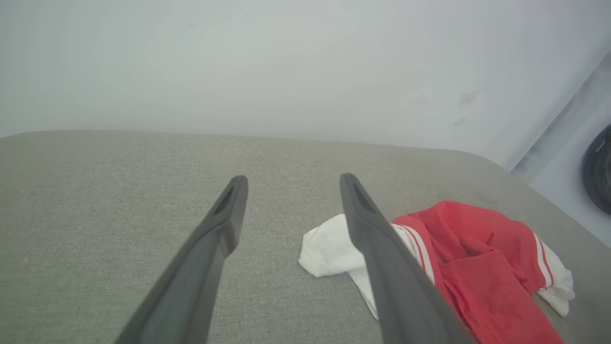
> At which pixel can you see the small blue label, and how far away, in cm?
I can't see the small blue label here.
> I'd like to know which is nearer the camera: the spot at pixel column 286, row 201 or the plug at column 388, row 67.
I can't see the plug here.
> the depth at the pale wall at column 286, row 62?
approx. 55.5 cm
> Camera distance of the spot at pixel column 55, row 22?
approx. 40.8 cm
